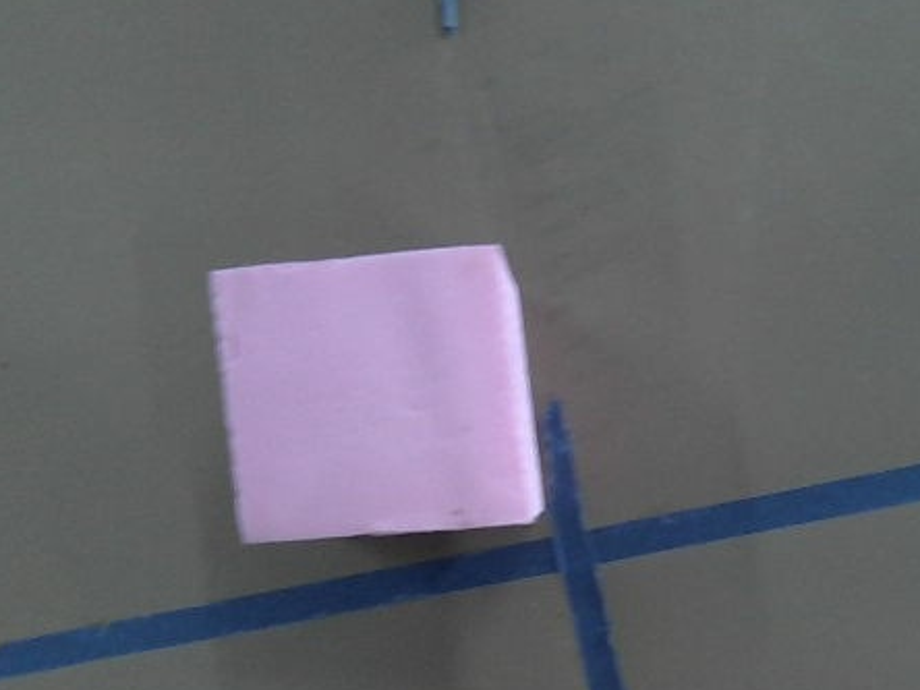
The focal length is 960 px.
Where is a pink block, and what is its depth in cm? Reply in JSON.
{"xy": [378, 392], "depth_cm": 20.4}
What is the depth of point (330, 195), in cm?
26.3
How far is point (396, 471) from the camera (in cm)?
20.4
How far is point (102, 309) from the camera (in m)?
0.265
